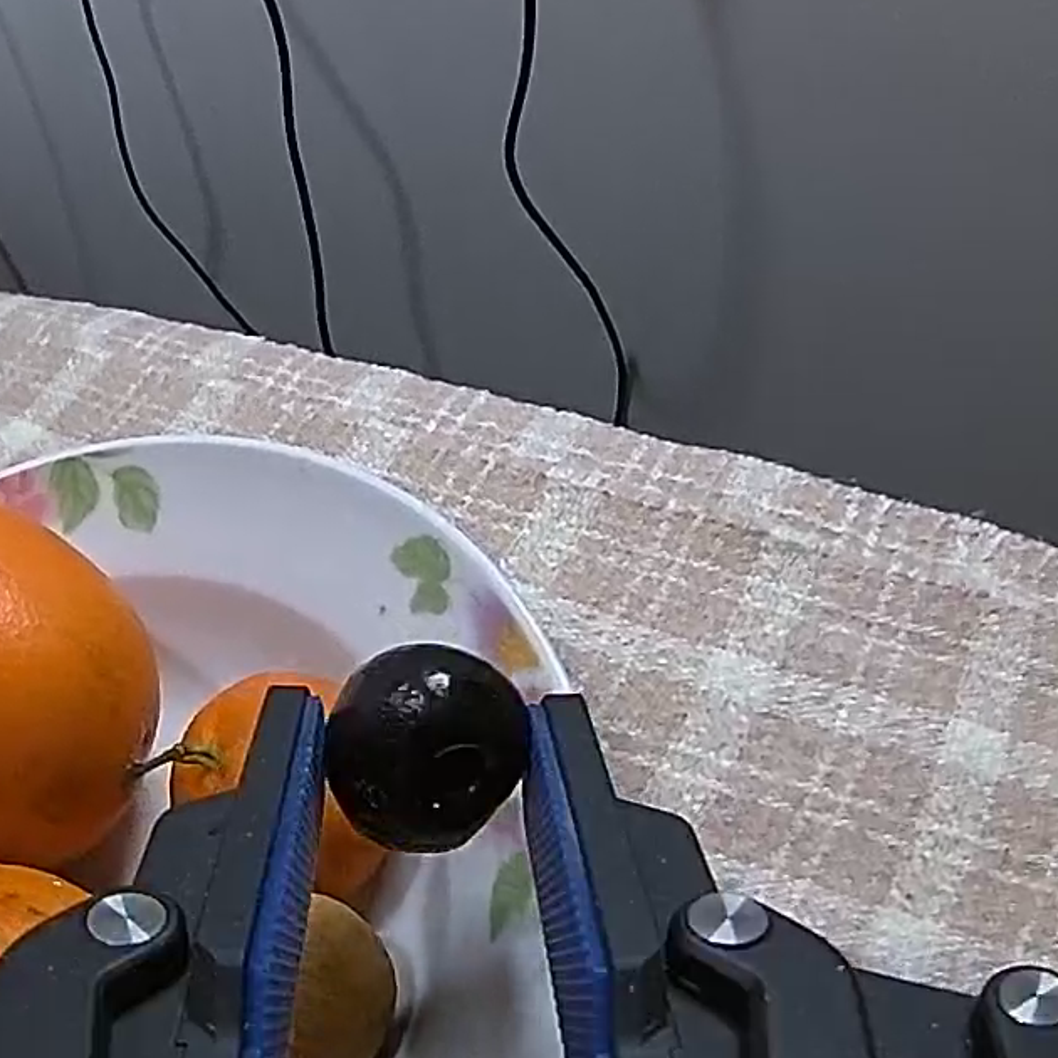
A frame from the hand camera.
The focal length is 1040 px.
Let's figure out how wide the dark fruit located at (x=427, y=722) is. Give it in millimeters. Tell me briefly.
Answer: Somewhere near 23mm.
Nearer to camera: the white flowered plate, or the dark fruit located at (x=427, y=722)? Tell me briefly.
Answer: The nearer one is the dark fruit.
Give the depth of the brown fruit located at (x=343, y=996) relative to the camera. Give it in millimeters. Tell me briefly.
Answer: It's about 127mm away.
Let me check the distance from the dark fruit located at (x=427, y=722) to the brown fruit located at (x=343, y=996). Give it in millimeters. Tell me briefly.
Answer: Roughly 47mm.
